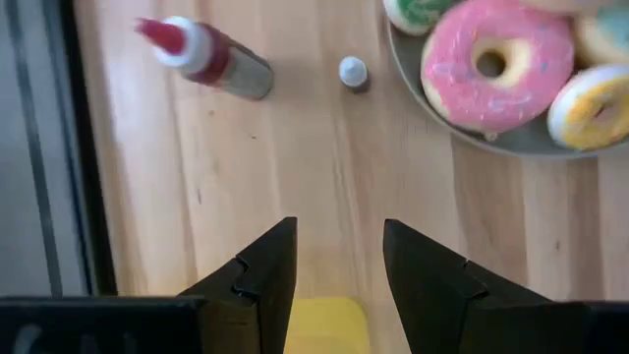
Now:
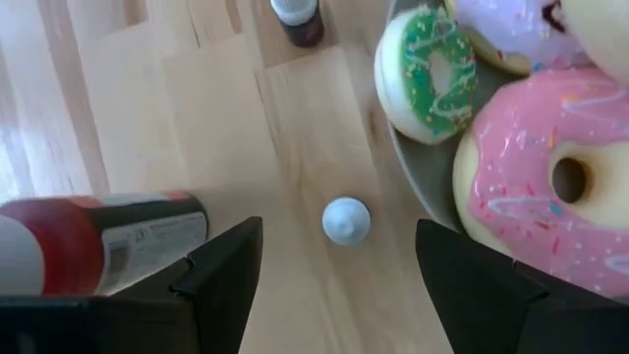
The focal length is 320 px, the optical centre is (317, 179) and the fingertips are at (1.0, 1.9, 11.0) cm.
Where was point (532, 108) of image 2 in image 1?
[467, 16]
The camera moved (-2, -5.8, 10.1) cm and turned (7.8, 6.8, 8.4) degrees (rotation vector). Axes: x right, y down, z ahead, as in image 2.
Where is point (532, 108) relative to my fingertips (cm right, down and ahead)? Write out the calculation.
Match in image 1: (467, 16)
Lens distortion: small
Without the rotation = (467, 16) rotated by (-7.8, -6.8, -8.4) degrees = (396, 58)
Disparity in x = 396 − 532 = -136 px
Pixels from centre = 396 − 317 = 79 px
Depth = (focal length × move right − pixels from centre × move ahead) / disparity = (320 × (-2) − 79 × 10.1) / (-136) = (-640 − 797.9) / (-136) = -1437.9 / (-136) = 10.6 cm
Right of the camera = (x − centre x) × depth / focal length = (532 − 317) × 10.6 / 320 = 7.1 cm
Down from the camera = (y − centre y) × depth / focal length = (108 − 179) × 10.6 / 320 = -2.4 cm
Offset = (right, down, depth) − fingertips = (7.1, -2.4, 10.6) − (1.0, 1.9, 11.0) = (6.1, -4.3, -0.4) cm
Between the fingers? no
